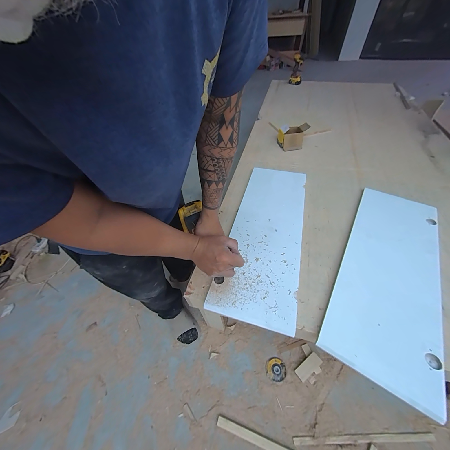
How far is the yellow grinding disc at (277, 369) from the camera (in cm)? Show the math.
Edge pixels: (276, 357), (276, 382)
Real size ≈ 11.8 cm
Apparent size = 382 - 357 = 25 px
Focal length ≈ 190 px
Distance = focal length · real size / apparent size = 190 · 11.8 / 25 = 89.7 cm
